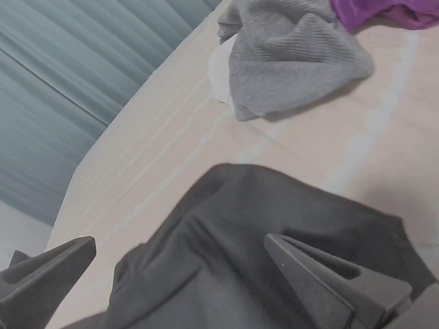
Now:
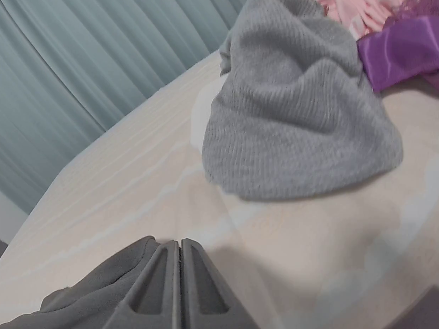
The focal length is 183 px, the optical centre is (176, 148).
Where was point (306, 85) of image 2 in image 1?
[300, 32]
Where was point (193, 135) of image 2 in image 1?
[216, 92]
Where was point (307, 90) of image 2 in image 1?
[301, 35]
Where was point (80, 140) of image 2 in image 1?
[83, 141]
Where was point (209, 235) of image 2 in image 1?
[256, 151]
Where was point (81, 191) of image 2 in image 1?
[111, 176]
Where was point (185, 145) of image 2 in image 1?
[206, 104]
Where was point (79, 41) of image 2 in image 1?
[62, 44]
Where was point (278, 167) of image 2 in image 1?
[294, 87]
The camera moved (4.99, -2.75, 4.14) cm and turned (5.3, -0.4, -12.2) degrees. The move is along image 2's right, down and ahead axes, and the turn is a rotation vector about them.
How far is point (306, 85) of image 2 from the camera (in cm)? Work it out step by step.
Match in image 1: (300, 32)
Lens distortion: too large to triangulate
Depth by eye ≈ 8.8 cm
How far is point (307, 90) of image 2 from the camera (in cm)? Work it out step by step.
Match in image 1: (301, 35)
Lens distortion: too large to triangulate
Depth by eye ≈ 8.7 cm
